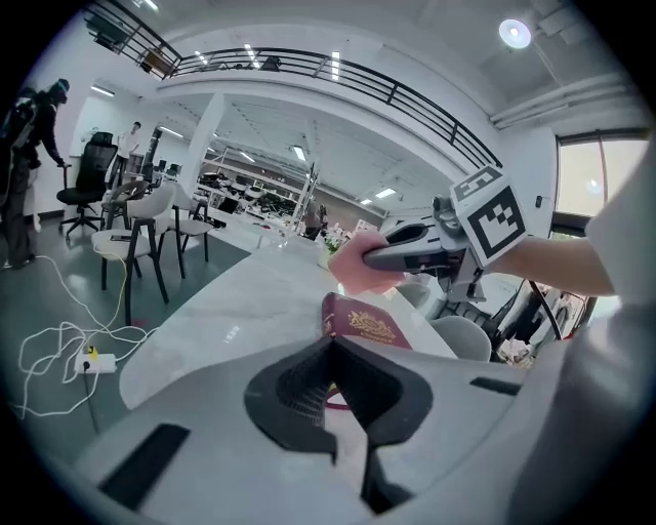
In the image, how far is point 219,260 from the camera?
170.8 centimetres

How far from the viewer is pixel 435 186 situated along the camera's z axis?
2.811m

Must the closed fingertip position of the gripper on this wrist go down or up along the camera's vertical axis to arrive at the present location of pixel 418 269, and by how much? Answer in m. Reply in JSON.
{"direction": "up", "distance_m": 0.043}

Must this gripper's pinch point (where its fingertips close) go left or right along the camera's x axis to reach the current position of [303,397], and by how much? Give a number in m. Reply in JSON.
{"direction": "left", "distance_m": 0.020}

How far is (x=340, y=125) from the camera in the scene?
1977 mm

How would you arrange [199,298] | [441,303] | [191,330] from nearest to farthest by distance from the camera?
[191,330] → [199,298] → [441,303]

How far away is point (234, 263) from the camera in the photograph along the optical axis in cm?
182.4

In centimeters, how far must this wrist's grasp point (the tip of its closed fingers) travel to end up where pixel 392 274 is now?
14.2

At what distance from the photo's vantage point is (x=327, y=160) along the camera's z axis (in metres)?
3.970

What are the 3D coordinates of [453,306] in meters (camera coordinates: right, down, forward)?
(2.285, 0.835, 2.316)

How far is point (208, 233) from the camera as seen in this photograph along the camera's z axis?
91.26 inches

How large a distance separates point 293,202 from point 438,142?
2504 millimetres

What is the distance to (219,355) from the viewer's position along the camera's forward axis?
0.147 metres

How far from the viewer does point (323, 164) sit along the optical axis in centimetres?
407.4

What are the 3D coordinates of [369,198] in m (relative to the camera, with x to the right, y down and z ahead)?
(1.193, -1.799, 4.230)

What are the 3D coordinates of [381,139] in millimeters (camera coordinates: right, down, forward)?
(818, -1846, 1950)

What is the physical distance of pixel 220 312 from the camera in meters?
0.208

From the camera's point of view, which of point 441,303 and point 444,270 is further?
point 441,303

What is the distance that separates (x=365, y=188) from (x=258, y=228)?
3.187m

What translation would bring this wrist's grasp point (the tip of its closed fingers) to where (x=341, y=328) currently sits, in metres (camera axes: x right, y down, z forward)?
(0.013, 0.055, 0.123)

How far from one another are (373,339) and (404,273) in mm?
119

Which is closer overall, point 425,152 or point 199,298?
point 199,298

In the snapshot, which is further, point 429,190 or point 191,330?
point 429,190

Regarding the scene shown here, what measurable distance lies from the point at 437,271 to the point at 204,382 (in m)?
0.230

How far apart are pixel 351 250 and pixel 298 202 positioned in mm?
2105

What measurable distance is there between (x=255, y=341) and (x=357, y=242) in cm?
20.1

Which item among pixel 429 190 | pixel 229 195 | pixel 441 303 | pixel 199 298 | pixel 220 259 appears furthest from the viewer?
pixel 429 190
